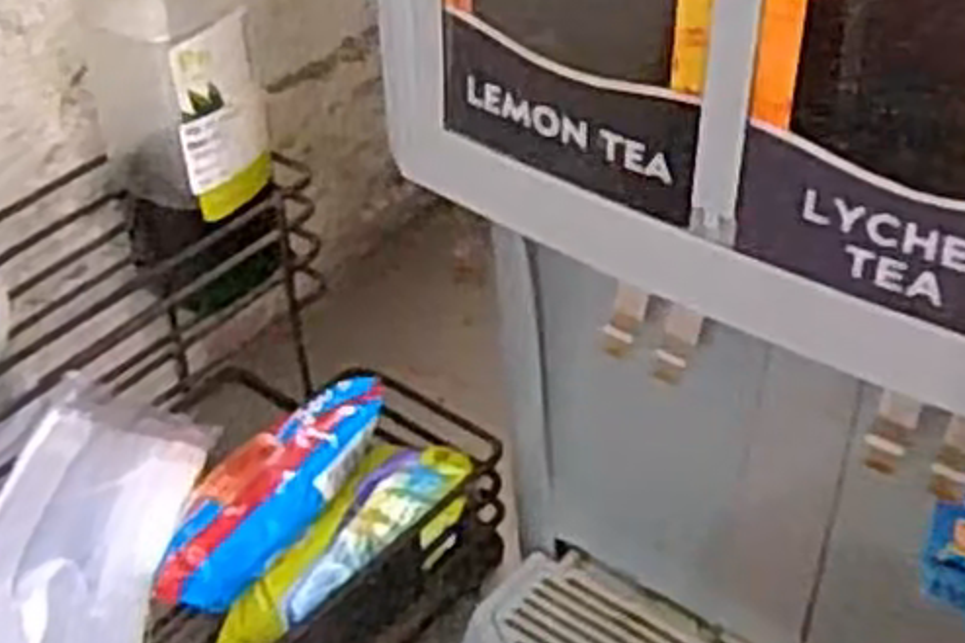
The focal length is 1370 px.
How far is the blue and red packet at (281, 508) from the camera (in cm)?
67.3
